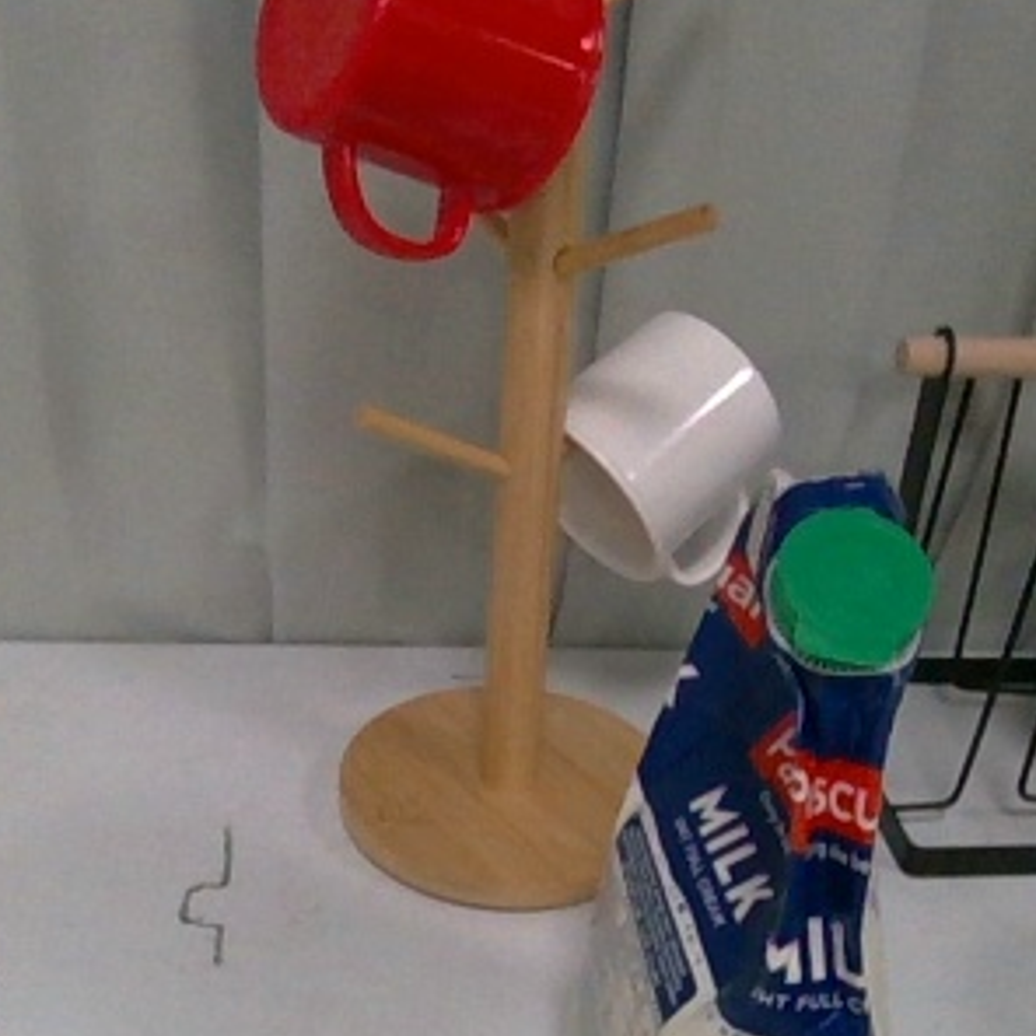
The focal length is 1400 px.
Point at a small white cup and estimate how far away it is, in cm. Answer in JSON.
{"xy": [673, 414], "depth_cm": 46.1}
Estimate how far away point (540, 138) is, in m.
0.367
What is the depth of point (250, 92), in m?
0.483
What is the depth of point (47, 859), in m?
0.502
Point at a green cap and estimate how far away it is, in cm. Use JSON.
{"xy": [855, 579], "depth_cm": 26.8}
